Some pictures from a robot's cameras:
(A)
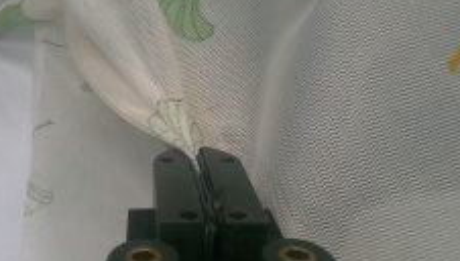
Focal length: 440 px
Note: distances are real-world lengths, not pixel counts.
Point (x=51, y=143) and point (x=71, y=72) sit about 5.9 cm from each other.
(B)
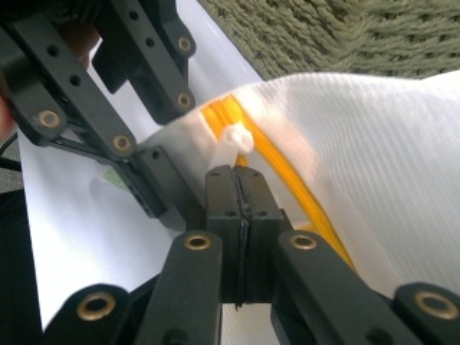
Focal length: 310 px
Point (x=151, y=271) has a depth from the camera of 13.2 cm.
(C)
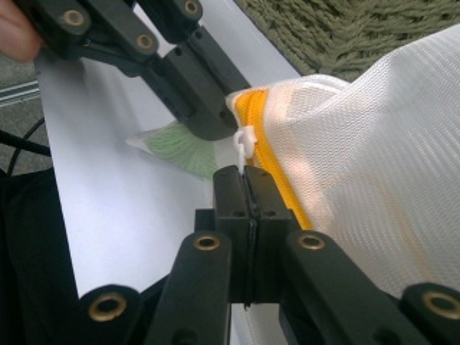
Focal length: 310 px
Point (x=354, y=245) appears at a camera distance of 10.3 cm.
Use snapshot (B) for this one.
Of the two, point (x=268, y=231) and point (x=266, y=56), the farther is point (x=266, y=56).
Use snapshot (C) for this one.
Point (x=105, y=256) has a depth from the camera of 13.2 cm.
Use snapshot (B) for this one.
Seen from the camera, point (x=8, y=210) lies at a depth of 22.6 cm.
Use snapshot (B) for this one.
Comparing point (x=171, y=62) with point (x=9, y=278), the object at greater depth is point (x=9, y=278).
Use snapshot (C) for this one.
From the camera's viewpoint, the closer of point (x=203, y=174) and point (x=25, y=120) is point (x=203, y=174).
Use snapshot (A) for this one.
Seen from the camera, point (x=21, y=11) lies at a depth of 30.5 cm.
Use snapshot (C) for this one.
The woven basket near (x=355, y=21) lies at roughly 15.4 cm from the camera.
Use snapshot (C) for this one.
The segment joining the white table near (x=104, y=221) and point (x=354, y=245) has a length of 10.5 cm.
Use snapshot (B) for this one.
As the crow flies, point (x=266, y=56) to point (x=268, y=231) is 15.1 cm.
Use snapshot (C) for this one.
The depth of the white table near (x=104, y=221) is 14.0 cm.
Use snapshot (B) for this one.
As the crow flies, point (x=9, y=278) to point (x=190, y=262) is 19.7 cm.
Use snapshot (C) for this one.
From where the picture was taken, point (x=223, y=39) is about 21.4 cm away.
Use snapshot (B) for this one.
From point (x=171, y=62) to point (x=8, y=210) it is 19.9 cm.
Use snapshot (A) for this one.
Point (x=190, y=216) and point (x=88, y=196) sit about 15.0 cm from each other.
